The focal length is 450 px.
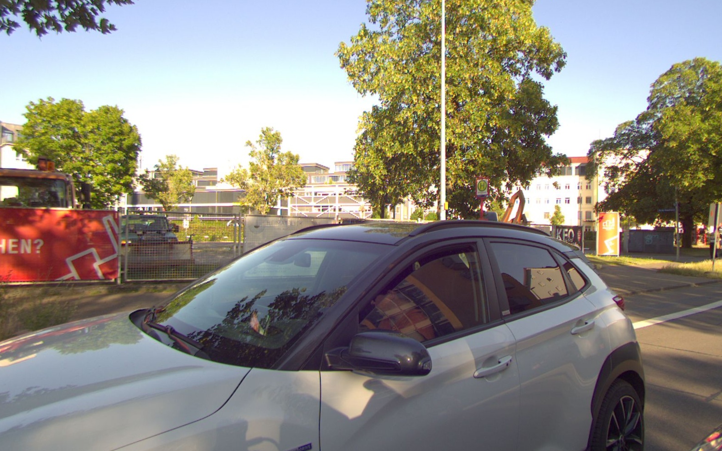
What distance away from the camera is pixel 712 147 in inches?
915

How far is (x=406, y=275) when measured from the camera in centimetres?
377

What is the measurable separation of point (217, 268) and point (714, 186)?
91.1 ft

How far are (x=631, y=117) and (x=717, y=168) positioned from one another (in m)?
19.8

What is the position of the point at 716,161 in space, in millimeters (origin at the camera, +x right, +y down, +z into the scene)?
(18559, -3235, 24665)

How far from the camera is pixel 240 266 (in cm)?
252

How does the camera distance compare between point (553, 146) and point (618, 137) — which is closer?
point (553, 146)

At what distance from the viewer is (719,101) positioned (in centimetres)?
2168

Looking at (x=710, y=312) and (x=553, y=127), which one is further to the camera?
(x=553, y=127)

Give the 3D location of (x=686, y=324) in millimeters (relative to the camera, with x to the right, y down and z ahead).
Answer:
(5634, 1656, 8155)

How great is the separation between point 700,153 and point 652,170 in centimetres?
2174

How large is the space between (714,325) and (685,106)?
1751 cm

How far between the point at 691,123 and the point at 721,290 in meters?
10.7

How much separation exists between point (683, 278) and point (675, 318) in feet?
30.5

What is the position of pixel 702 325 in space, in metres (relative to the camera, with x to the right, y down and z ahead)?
(5.81, 1.65, 8.02)

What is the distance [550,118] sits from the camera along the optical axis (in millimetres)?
15704

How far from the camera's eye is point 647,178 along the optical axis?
38.2 metres

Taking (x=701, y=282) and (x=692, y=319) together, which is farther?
(x=701, y=282)

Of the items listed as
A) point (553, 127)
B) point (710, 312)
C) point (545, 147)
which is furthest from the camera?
point (545, 147)

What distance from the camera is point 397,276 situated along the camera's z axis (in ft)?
12.2

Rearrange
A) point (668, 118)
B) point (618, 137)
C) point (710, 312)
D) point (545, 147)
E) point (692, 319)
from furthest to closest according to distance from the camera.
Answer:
1. point (618, 137)
2. point (668, 118)
3. point (545, 147)
4. point (710, 312)
5. point (692, 319)

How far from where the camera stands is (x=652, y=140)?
3723 cm

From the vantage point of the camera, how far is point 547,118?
51.4ft
